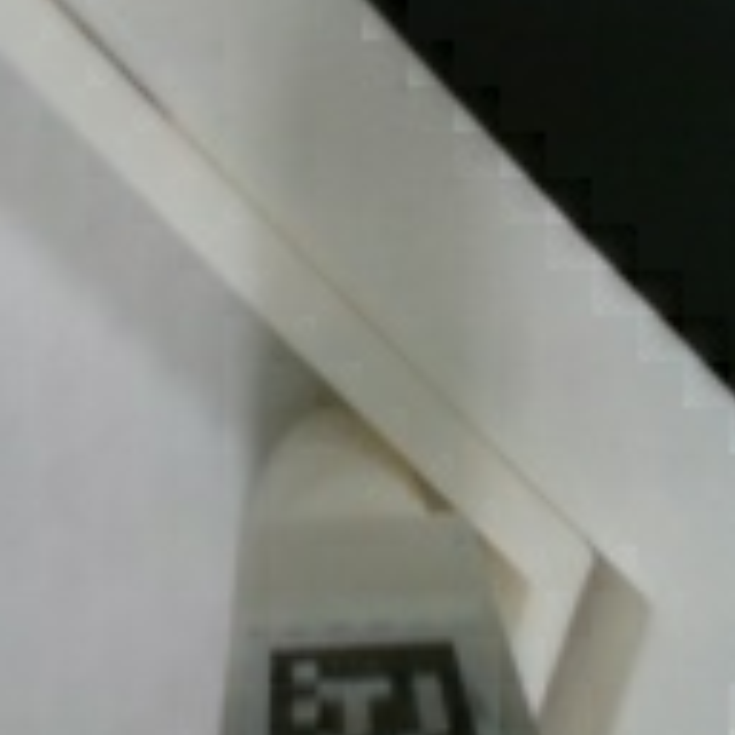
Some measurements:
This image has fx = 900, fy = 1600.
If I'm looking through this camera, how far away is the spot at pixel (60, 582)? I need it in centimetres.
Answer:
Approx. 14.7 cm
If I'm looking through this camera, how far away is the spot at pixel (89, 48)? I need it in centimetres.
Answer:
Approx. 11.5 cm
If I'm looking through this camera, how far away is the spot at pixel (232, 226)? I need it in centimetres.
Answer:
Approx. 11.9 cm
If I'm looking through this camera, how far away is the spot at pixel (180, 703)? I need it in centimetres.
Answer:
Approx. 15.1 cm
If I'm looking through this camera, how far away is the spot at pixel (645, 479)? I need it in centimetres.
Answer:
Approx. 13.0 cm
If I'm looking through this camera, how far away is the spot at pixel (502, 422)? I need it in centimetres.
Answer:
Approx. 12.6 cm
